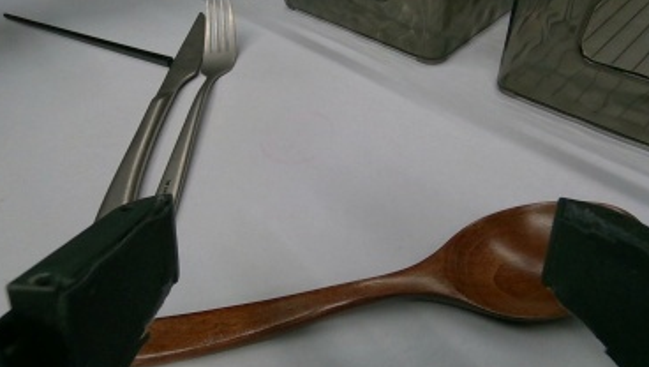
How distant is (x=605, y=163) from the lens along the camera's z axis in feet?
0.538

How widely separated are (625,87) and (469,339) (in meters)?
0.125

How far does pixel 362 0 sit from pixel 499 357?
0.668 ft

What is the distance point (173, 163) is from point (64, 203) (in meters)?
0.059

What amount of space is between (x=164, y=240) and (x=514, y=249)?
12.0cm

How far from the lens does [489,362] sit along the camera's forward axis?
12.3 cm

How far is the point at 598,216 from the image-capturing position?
0.072 m

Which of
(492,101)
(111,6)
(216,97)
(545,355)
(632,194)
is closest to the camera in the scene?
(545,355)

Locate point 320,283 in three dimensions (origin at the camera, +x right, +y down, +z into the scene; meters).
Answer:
(-0.002, 0.038, 0.148)

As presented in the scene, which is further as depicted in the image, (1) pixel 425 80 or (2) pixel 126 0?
(2) pixel 126 0

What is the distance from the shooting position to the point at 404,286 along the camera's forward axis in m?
0.135

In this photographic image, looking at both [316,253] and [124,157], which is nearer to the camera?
[316,253]

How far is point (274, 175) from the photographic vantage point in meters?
0.188

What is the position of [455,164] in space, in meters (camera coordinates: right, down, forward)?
(0.060, -0.009, 0.175)

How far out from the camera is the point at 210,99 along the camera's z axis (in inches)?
9.28

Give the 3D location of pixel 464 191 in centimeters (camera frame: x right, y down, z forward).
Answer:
(6.0, 0.3, 16.6)

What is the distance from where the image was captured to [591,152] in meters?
0.169

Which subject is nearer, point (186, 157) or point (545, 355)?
point (545, 355)

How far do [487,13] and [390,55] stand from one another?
6.5cm

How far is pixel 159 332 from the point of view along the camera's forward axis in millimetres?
139

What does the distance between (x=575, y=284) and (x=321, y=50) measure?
213 mm

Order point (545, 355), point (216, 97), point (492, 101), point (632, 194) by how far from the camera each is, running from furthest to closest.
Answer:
point (216, 97)
point (492, 101)
point (632, 194)
point (545, 355)

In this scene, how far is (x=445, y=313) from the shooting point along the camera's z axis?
0.440ft
